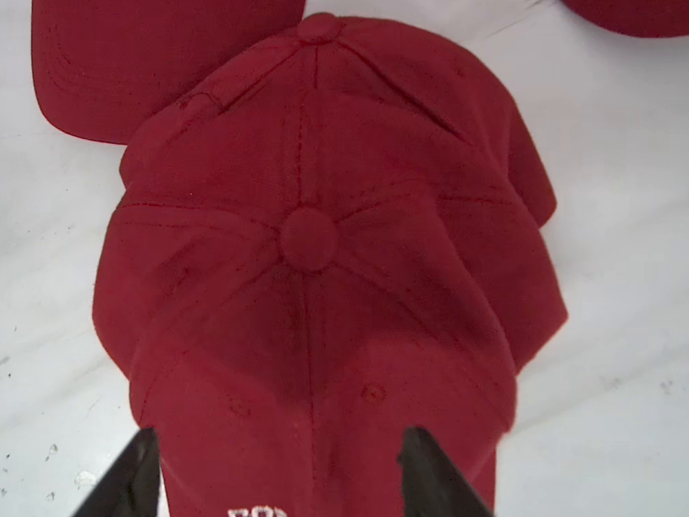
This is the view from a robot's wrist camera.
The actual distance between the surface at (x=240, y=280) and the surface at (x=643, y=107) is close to 21.7 cm.
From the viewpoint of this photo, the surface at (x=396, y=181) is 14.0 cm away.
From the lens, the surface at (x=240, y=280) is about 13.1 cm away.
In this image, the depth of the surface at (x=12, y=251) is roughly 24.8 cm.
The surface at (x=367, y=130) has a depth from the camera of 14.2 cm.
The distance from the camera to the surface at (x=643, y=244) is 24.4 cm.
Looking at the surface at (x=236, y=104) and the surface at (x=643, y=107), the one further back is the surface at (x=643, y=107).
